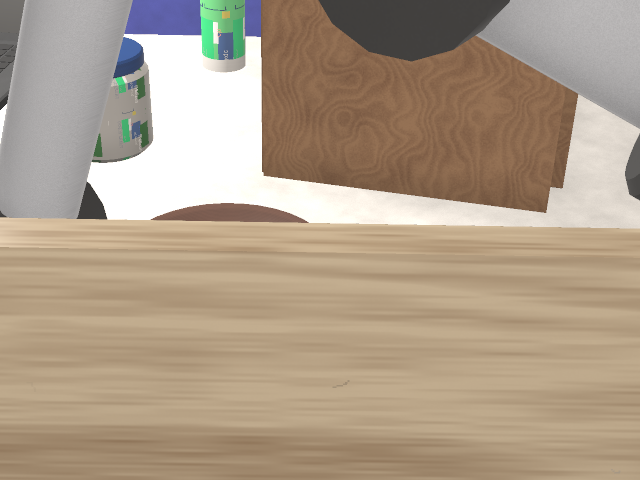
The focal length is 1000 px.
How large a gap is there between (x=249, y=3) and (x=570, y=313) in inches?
44.39

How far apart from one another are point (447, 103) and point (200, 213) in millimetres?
231

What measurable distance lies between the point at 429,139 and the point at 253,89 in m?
0.302

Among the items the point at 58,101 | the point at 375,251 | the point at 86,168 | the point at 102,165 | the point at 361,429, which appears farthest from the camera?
the point at 102,165

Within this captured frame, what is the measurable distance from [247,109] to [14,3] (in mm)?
343

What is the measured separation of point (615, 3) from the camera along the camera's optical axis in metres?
0.226

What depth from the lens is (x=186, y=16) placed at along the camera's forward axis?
1.417 m

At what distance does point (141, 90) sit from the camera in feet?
3.082

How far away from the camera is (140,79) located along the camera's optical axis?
0.934m

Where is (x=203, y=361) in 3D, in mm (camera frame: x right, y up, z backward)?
(-42, -44, -366)

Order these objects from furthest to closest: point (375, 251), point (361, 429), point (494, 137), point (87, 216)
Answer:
point (494, 137), point (87, 216), point (361, 429), point (375, 251)

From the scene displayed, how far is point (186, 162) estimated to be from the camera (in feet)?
3.154

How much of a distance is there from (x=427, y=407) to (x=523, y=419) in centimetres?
3.7

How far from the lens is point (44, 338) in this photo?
1.182ft

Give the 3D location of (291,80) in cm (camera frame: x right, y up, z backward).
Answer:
(-2.5, 14.1, -88.6)

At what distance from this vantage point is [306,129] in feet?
2.974

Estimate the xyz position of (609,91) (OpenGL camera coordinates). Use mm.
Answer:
(69, 35, -237)

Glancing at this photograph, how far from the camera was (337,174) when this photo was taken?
0.922 m

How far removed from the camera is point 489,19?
233 millimetres

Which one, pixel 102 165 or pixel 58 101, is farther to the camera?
pixel 102 165

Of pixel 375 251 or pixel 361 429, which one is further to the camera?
pixel 361 429

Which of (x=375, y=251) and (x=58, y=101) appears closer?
(x=375, y=251)

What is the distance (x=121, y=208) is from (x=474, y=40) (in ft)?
1.103
